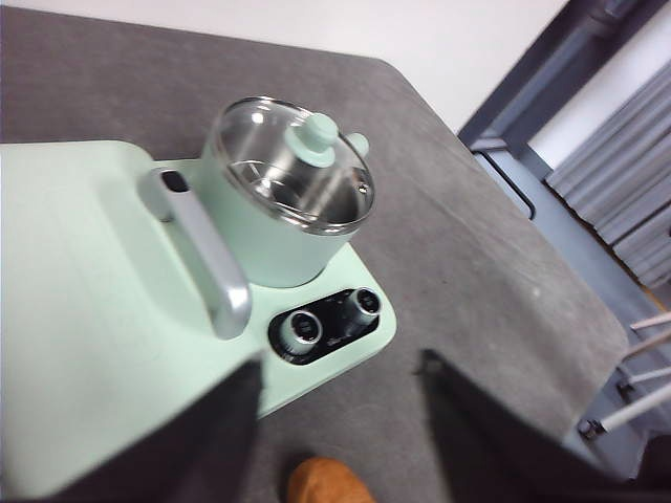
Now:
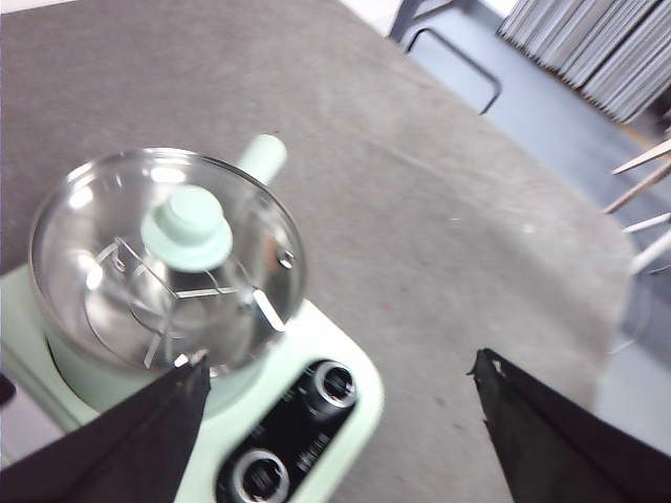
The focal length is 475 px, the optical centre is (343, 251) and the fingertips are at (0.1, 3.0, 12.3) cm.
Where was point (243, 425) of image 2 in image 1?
[294, 302]
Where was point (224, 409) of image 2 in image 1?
[283, 287]
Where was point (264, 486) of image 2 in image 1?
[305, 332]
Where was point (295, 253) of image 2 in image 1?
[369, 188]
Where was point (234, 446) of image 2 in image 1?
[286, 310]
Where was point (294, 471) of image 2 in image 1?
[323, 343]
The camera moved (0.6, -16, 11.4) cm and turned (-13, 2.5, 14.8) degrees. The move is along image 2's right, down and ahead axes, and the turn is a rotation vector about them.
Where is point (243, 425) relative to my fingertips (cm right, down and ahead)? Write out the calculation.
Same point in image 1: (294, 302)
Lens distortion: small
Without the rotation = (294, 302) rotated by (13, -2.5, -14.8) degrees = (274, 209)
Parallax in y = 209 − 425 = -216 px
Pixels from centre = 209 − 251 = -42 px
Depth = (focal length × move down − pixels from centre × move ahead) / parallax = (475 × (-16) − (-42) × 11.4) / (-216) = (-7600 − (-478.8)) / (-216) = -7121.2 / (-216) = 33.0 cm
Right of the camera = (x − centre x) × depth / focal length = (243 − 343) × 33.0 / 475 = -6.9 cm
Down from the camera = (y − centre y) × depth / focal length = (425 − 251) × 33.0 / 475 = 12.1 cm
Offset = (right, down, depth) − fingertips = (-6.9, 12.1, 33.0) − (0.1, 3.0, 12.3) = (-7.0, 9.1, 20.7) cm
Between the fingers? no
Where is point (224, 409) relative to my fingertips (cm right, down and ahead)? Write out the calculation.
Same point in image 1: (283, 287)
Lens distortion: small
Without the rotation = (283, 287) rotated by (13, -2.5, -14.8) degrees = (259, 197)
Parallax in y = 197 − 409 = -212 px
Pixels from centre = 197 − 251 = -54 px
Depth = (focal length × move down − pixels from centre × move ahead) / parallax = (475 × (-16) − (-54) × 11.4) / (-212) = (-7600 − (-615.6)) / (-212) = -6984.4 / (-212) = 32.9 cm
Right of the camera = (x − centre x) × depth / focal length = (224 − 343) × 32.9 / 475 = -8.2 cm
Down from the camera = (y − centre y) × depth / focal length = (409 − 251) × 32.9 / 475 = 10.9 cm
Offset = (right, down, depth) − fingertips = (-8.2, 10.9, 32.9) − (0.1, 3.0, 12.3) = (-8.3, 7.9, 20.6) cm
Between the fingers? no
